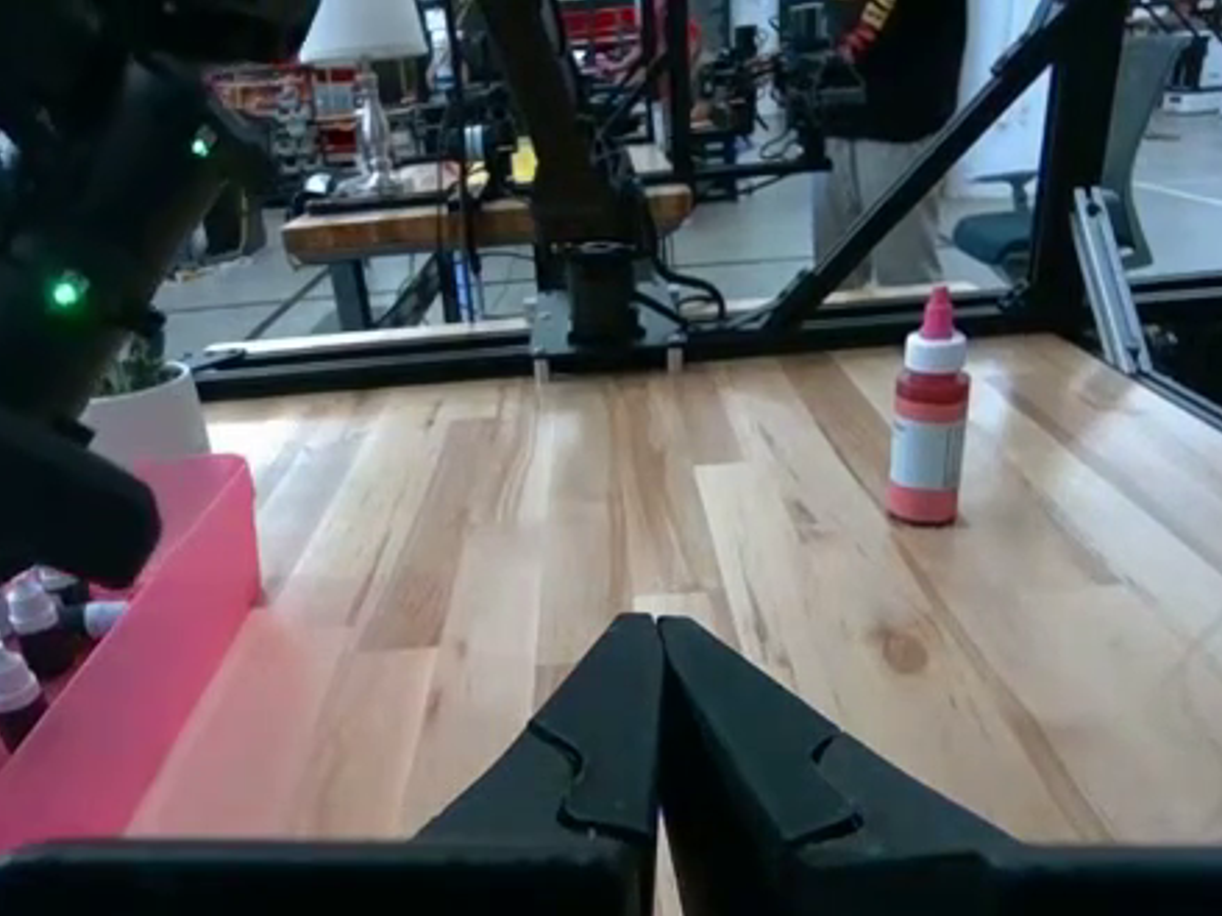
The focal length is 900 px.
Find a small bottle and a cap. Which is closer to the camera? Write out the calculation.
Small bottle: pixel (933, 382), depth ≈ 43.2 cm
Cap: pixel (6, 680), depth ≈ 34.2 cm
Compare the depths: 34.2 < 43.2
Closer: cap
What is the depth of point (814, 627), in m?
0.391
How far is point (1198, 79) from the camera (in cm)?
352.4
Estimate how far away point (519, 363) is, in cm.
73.6
